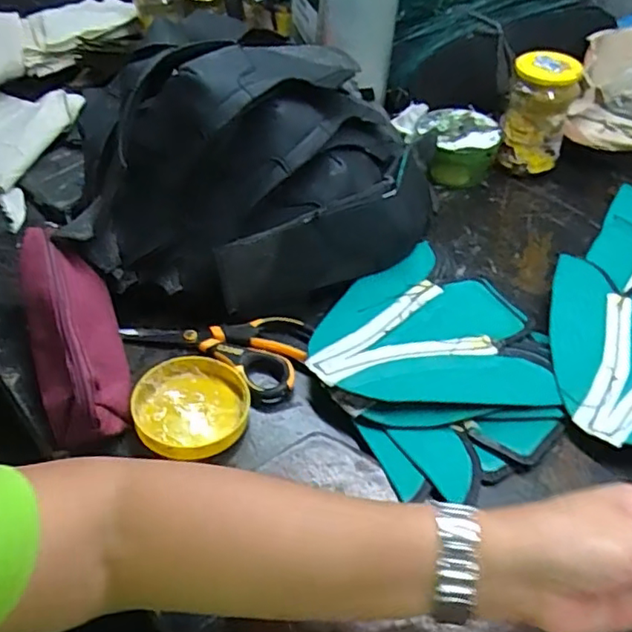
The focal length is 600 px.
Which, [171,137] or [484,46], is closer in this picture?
[171,137]

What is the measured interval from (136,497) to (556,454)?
1.086 feet

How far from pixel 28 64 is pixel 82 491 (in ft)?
3.04

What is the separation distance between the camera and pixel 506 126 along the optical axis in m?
0.70

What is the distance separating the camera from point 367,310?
55.0 centimetres

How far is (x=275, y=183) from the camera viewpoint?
1.764 feet

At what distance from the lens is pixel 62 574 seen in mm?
300

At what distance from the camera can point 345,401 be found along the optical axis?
0.49 metres

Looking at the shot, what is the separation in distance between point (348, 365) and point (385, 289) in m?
0.10

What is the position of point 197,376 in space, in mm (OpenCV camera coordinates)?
(-105, 54, 523)

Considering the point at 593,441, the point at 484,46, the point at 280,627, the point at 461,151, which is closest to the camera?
the point at 280,627

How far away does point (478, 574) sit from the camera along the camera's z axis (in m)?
0.30

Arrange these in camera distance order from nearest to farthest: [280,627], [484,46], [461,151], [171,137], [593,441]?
[280,627] → [593,441] → [171,137] → [461,151] → [484,46]

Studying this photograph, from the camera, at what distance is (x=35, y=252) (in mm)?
548

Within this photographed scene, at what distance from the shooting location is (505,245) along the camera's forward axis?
655 mm

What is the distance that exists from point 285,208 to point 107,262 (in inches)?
6.95

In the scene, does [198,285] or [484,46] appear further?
[484,46]

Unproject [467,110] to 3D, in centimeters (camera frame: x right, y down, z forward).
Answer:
(18.5, -25.2, 73.3)

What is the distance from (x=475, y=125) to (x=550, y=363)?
347mm

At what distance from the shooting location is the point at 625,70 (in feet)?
2.56

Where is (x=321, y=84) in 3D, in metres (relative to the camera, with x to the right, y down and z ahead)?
(0.006, -0.222, 0.570)

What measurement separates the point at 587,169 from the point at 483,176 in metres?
0.12

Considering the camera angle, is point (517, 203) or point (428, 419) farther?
point (517, 203)
